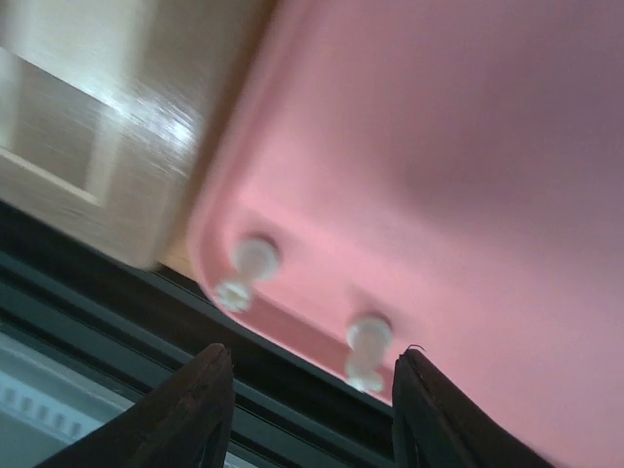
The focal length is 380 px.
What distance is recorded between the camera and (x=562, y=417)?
0.157 metres

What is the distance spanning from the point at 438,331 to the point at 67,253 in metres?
0.172

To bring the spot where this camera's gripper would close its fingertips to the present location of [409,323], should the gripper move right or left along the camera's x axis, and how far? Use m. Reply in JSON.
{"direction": "right", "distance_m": 0.037}

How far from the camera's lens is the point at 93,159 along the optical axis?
116 millimetres

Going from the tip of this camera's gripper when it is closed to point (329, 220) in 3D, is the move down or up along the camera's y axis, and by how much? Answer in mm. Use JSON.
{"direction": "up", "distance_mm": 38}

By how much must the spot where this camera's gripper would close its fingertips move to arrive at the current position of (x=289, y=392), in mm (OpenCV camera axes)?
(-13, 45, 93)

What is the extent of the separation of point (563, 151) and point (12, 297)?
0.246 meters

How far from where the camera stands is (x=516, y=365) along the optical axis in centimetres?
14.8

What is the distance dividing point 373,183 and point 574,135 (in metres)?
0.059

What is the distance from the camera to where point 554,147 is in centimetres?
11.1

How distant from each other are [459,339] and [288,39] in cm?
12.2

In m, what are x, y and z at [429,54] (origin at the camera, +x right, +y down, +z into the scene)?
(0.033, -0.050, 0.106)

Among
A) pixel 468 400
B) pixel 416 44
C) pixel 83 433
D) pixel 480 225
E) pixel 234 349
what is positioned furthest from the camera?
pixel 83 433

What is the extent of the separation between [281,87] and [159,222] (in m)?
0.057

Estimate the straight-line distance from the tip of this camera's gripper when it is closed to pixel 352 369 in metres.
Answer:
0.037

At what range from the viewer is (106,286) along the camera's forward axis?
18.3cm

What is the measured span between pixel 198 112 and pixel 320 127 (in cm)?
3.7

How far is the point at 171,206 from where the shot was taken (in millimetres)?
119

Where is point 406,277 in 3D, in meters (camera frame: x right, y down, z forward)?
(0.034, 0.016, 0.140)

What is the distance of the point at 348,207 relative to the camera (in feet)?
0.431

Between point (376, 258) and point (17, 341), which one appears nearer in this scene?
point (376, 258)

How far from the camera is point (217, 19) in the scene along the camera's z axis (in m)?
0.092

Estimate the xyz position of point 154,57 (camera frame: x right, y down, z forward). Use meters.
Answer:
(-0.041, -0.046, 0.099)

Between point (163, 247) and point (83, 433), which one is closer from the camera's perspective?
point (163, 247)

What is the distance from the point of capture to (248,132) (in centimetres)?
11.9

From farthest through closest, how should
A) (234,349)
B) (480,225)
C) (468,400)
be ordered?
(234,349) → (480,225) → (468,400)
